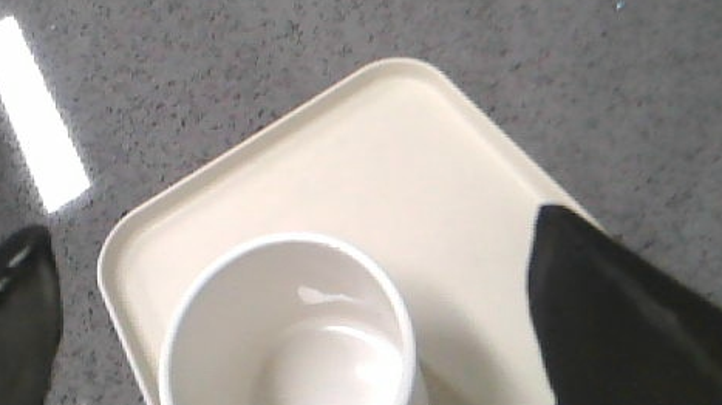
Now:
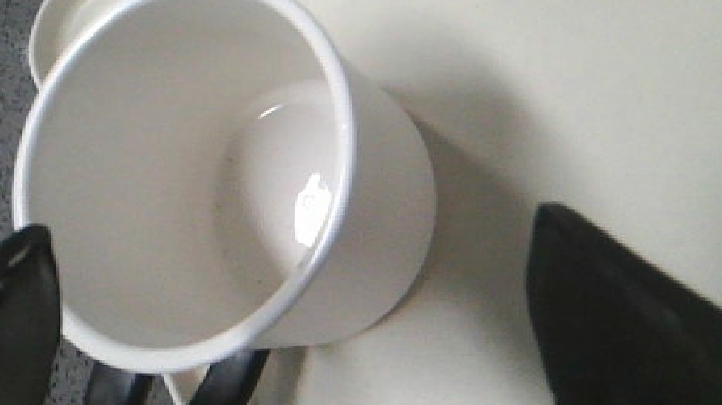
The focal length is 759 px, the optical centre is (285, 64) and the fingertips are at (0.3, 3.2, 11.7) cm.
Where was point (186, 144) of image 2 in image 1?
[243, 354]
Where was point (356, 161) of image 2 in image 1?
[414, 365]
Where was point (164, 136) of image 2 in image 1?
[233, 346]
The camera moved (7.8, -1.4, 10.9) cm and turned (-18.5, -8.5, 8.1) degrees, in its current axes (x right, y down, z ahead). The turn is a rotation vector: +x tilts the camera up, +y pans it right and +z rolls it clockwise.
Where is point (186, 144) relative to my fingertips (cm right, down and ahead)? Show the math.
Match in image 1: (243, 354)
Lens distortion: small
With the camera's turn undone = (243, 354) rotated by (18.5, 8.5, -8.1) degrees = (378, 92)
Disparity in x = 378 - 186 = 192 px
Pixels from centre = 378 - 285 = 93 px
Depth = (focal length * move right - pixels from centre * move ahead) / disparity = (759 * 7.8 - 93 * 10.9) / 192 = (5920.2 - 1013.7) / 192 = 4906.5 / 192 = 25.6 cm
Right of the camera = (x - centre x) * depth / focal length = (186 - 285) * 25.6 / 759 = -3.3 cm
Down from the camera = (y - centre y) * depth / focal length = (144 - 64) * 25.6 / 759 = 2.7 cm
From the fingertips = (right, down, depth) - fingertips = (-3.3, 2.7, 25.6) - (0.3, 3.2, 11.7) = (-3.6, -0.5, 13.9) cm
Between the fingers? no
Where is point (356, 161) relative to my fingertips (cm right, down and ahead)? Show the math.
Match in image 1: (414, 365)
Lens distortion: small
With the camera's turn undone = (414, 365) rotated by (18.5, 8.5, -8.1) degrees = (545, 84)
Disparity in x = 545 - 356 = 189 px
Pixels from centre = 545 - 285 = 260 px
Depth = (focal length * move right - pixels from centre * move ahead) / disparity = (759 * 7.8 - 260 * 10.9) / 189 = (5920.2 - 2834) / 189 = 3086.2 / 189 = 16.3 cm
Right of the camera = (x - centre x) * depth / focal length = (356 - 285) * 16.3 / 759 = 1.5 cm
Down from the camera = (y - centre y) * depth / focal length = (161 - 64) * 16.3 / 759 = 2.1 cm
From the fingertips = (right, down, depth) - fingertips = (1.5, 2.1, 16.3) - (0.3, 3.2, 11.7) = (1.2, -1.1, 4.6) cm
Between the fingers? no
